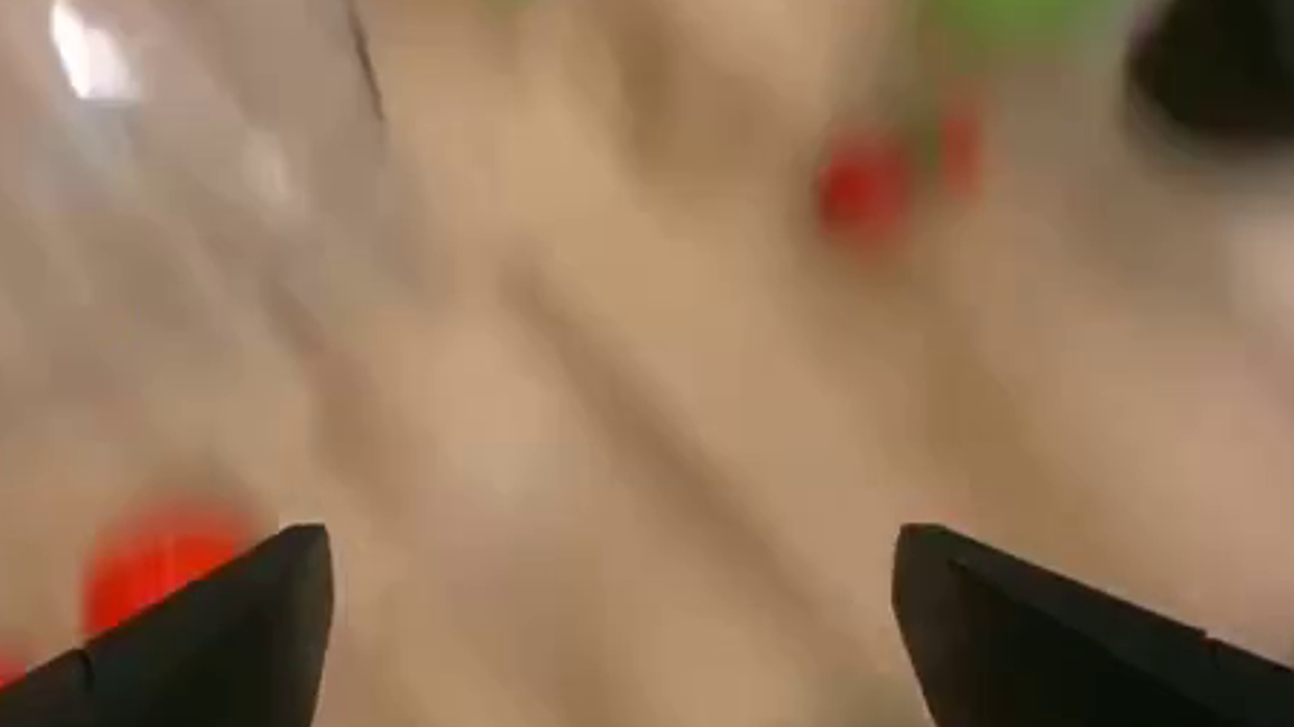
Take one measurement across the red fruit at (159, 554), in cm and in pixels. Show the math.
Actual size ≈ 5.3 cm
Edge pixels: (84, 597), (229, 515)
Size in the image = sqrt((229 - 84)^2 + (597 - 515)^2) = 167 px
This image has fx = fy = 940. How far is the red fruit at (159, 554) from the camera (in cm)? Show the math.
Distance from the camera = focal length * actual size / size in the image = 940 * 5.3 / 167 = 29.8 cm
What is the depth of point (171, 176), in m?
0.34
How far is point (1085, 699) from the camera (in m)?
0.08
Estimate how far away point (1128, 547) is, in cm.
30.7
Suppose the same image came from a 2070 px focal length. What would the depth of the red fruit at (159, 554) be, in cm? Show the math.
Distance from the camera = focal length * actual size / size in the image = 2070 * 5.3 / 167 = 65.7 cm
